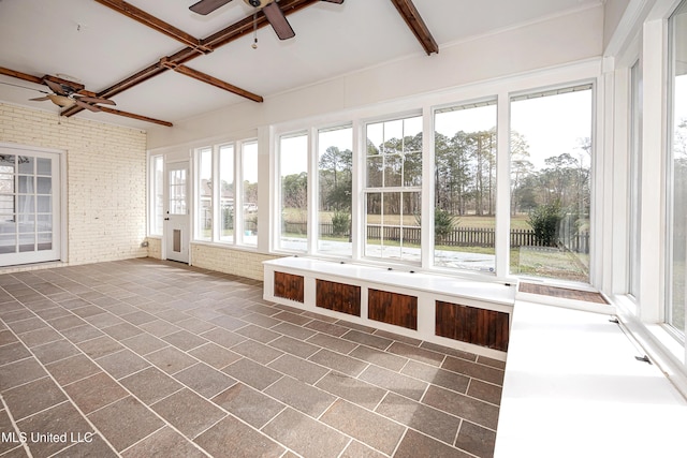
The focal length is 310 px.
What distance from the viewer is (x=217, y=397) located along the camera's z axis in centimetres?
203

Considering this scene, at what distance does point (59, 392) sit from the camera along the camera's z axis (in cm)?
206

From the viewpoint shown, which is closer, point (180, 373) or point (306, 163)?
point (180, 373)

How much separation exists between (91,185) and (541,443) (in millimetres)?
8288

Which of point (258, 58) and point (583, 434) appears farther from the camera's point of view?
point (258, 58)

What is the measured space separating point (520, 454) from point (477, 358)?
188 cm

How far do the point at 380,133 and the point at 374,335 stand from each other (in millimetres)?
2555

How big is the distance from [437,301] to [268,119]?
391 centimetres

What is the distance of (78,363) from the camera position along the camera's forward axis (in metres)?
2.43

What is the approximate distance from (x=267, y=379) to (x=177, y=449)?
74cm

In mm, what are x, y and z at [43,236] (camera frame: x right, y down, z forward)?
(-5892, 148, 6047)

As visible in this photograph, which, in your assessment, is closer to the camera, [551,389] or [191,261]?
[551,389]

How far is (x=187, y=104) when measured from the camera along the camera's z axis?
18.1 feet

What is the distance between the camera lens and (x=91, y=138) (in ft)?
21.3

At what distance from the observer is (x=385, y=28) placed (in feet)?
10.2

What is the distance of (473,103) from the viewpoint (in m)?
3.43

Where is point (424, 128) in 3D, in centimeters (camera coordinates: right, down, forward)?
(96, -120, 365)

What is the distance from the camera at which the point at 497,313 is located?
2602 millimetres

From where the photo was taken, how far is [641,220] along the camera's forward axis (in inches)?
72.8

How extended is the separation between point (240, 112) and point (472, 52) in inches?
152

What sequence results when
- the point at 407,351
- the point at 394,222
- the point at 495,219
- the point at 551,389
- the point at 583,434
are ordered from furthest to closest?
the point at 394,222
the point at 495,219
the point at 407,351
the point at 551,389
the point at 583,434

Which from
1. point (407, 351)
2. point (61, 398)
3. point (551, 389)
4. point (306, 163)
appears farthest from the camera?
point (306, 163)

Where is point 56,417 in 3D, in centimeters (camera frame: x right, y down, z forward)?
(-169, 111, 181)
